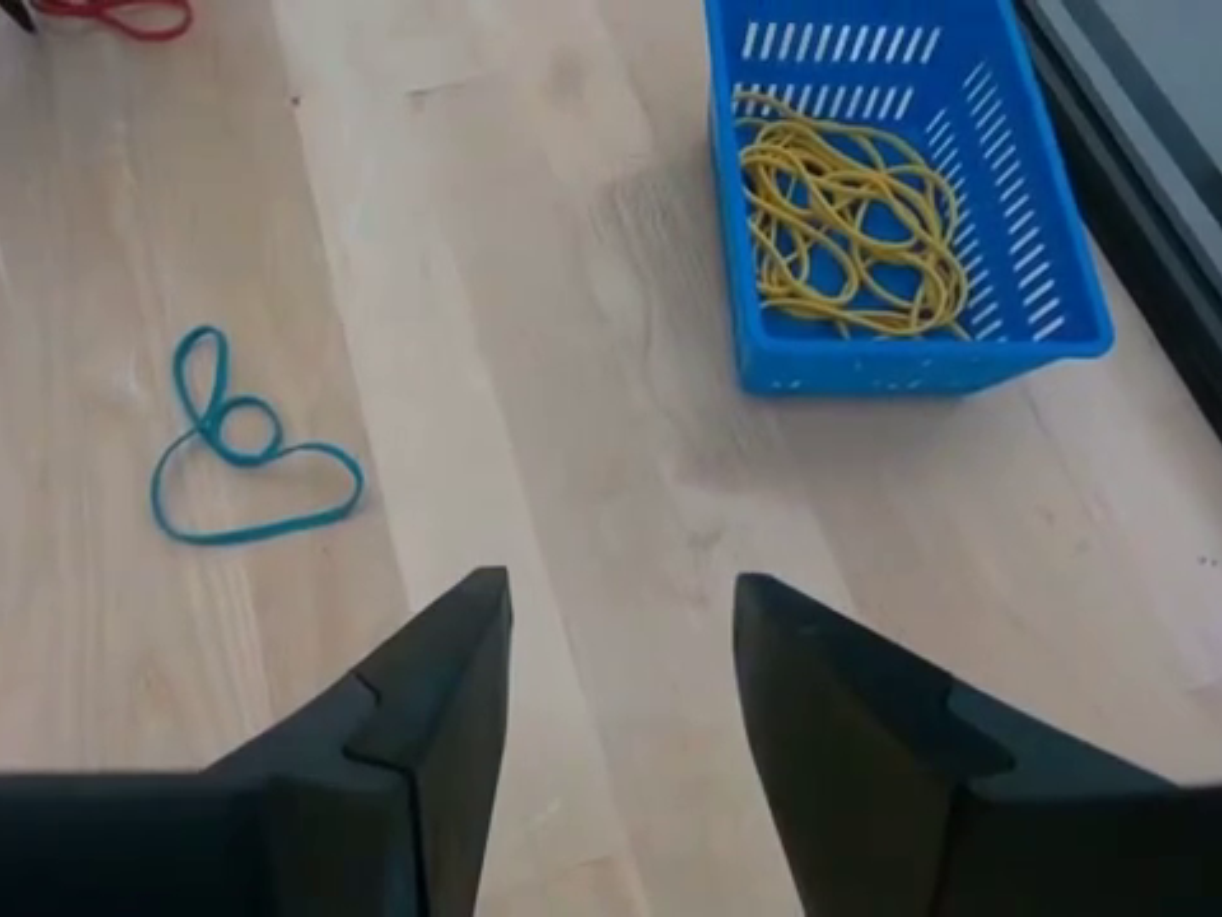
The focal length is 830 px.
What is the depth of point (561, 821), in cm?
24.4
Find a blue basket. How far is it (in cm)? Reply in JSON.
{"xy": [899, 64], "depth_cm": 32.1}
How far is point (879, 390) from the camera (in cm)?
29.3
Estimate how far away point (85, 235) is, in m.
0.311
